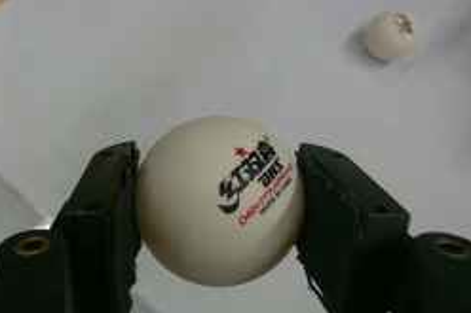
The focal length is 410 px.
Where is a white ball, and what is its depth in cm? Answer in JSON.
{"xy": [392, 35], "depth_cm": 32.2}
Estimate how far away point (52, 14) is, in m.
0.36
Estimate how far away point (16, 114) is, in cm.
32.0
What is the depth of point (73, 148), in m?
0.31
